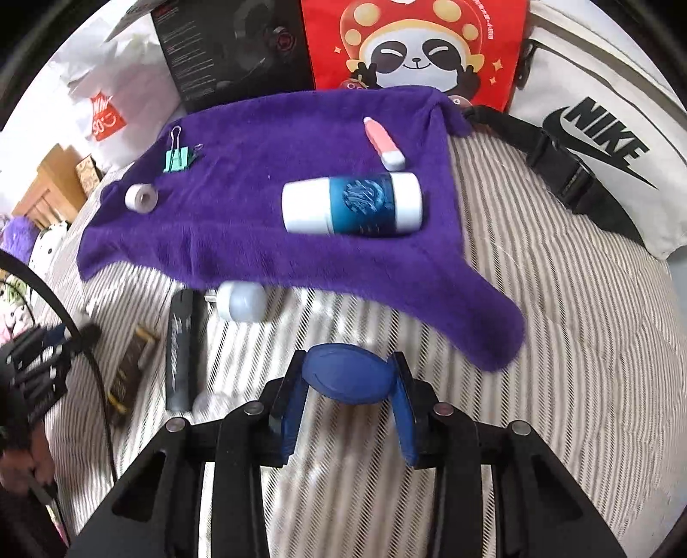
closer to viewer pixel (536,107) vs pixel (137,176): pixel (536,107)
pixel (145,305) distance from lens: 15.8 cm
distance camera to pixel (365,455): 10.7 cm
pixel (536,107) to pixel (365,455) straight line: 34.5 cm
